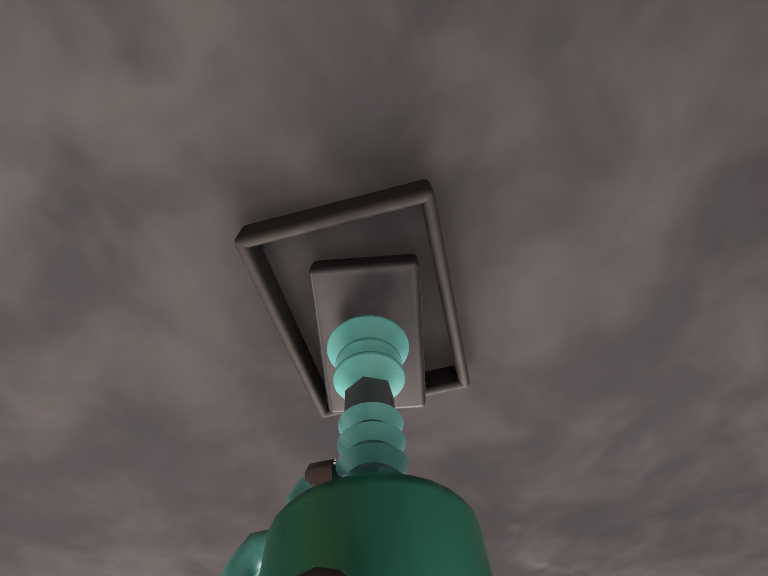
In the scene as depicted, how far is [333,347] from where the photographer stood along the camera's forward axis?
0.392 feet

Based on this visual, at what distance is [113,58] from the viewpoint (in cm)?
10.0

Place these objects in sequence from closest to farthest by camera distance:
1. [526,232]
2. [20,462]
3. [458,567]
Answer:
[458,567], [526,232], [20,462]

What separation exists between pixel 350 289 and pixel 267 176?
0.136 ft

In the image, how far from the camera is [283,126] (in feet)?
0.362

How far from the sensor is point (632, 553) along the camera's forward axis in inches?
9.85

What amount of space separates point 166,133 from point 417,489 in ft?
0.354

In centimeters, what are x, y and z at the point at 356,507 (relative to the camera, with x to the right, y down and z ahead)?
(-0.4, 3.3, 6.2)

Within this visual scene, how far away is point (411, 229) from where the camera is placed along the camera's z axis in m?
0.128

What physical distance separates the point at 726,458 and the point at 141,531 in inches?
11.80

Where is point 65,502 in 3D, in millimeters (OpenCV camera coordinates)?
(-152, 103, 193)

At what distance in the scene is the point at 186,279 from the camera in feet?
0.438

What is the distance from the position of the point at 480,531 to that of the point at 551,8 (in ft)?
0.384

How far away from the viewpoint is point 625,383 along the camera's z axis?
0.170m

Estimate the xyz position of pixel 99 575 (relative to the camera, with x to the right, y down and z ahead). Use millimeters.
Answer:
(-162, 164, 231)

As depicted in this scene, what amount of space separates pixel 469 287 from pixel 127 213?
0.362 feet

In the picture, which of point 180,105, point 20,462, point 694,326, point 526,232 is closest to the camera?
point 180,105

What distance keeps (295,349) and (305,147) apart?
6.6cm

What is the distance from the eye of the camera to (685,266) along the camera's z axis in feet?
0.463

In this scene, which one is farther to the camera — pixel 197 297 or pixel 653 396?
pixel 653 396

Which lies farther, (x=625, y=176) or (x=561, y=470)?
(x=561, y=470)

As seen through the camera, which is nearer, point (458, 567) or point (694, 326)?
point (458, 567)

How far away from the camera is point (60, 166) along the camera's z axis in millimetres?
113
